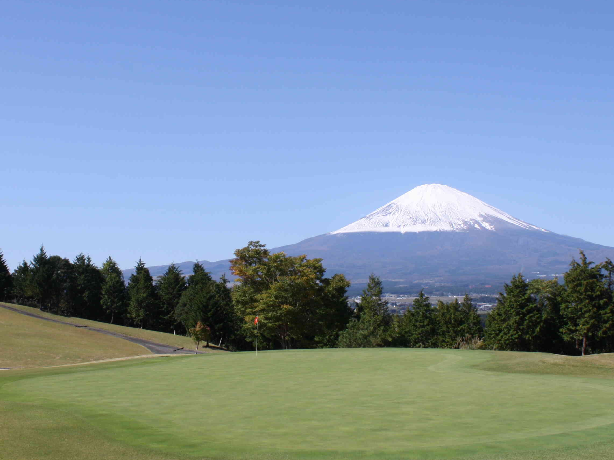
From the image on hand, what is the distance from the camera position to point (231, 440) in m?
15.0

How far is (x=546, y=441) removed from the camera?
14630 mm

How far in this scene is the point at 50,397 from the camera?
2224 centimetres

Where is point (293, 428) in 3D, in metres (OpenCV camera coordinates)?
(-0.34, 4.86, 16.29)

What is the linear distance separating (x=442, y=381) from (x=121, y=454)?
48.6ft

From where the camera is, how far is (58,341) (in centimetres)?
5658

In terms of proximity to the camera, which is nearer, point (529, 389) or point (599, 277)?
point (529, 389)

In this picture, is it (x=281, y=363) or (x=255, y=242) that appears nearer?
(x=281, y=363)

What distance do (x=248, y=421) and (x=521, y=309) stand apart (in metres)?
56.4

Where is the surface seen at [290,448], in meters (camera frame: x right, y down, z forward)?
(-0.37, 4.62, 14.13)

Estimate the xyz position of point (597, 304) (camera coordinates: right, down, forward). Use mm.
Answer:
(29043, 7397, 66393)

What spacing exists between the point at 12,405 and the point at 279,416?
335 inches

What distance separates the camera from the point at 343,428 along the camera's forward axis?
53.0 ft

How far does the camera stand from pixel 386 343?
77084 mm

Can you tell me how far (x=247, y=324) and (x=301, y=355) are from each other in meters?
36.3

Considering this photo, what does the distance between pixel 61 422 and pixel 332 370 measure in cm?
1520

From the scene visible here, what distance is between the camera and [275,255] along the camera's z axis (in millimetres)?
74450

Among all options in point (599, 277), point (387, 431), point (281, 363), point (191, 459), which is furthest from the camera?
point (599, 277)

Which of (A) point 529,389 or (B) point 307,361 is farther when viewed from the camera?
(B) point 307,361

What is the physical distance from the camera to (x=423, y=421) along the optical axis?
671 inches

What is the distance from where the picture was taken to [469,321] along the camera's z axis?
78693mm

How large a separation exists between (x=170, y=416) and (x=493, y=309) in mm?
60953

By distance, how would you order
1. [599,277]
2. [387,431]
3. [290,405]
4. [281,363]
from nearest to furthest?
1. [387,431]
2. [290,405]
3. [281,363]
4. [599,277]
